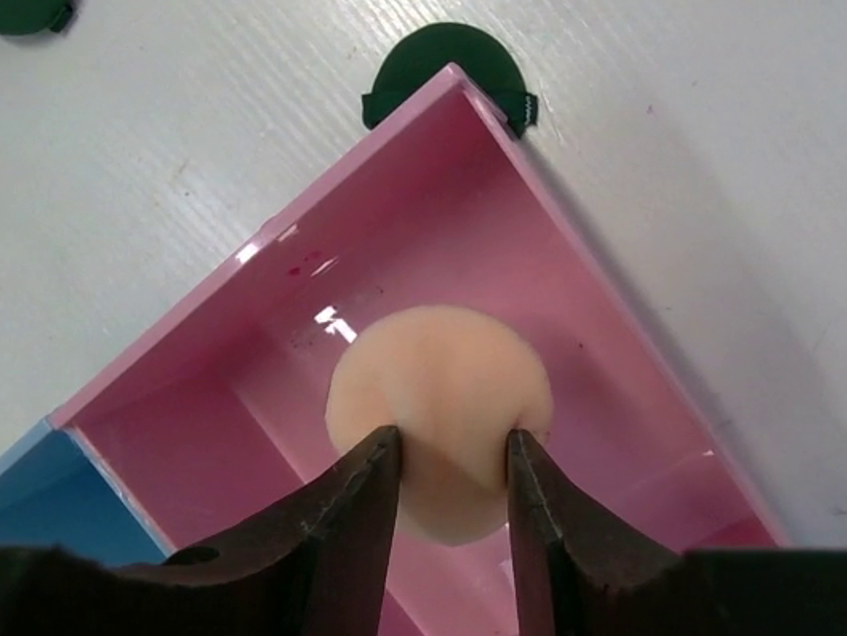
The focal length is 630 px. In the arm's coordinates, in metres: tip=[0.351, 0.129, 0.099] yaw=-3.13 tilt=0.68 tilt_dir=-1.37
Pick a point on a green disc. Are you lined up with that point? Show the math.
Green disc: at (437, 45)
Where the gripper would land if lowered vertically: (451, 441)
Gap right in the picture ≈ -0.020 m
Gap up in the picture ≈ 0.109 m
Picture right, in the arm's axes = (cos(yaw), sin(yaw)) = (cos(-3.13), sin(-3.13)) = (-1.000, -0.012)
Picture up, in the arm's axes = (-sin(yaw), cos(yaw)) = (0.012, -1.000)
Move = gap right × picture right + gap up × picture up = -0.020 × (-1.000, -0.012) + 0.109 × (0.012, -1.000) = (0.021, -0.109) m
Target = tip + move = (0.351, 0.129) + (0.021, -0.109) = (0.372, 0.020) m
Distance to move = √(0.021² + (-0.109)²) = 0.111 m
Lined up (within 0.02 m)? 0.111 ≥ 0.02, so no
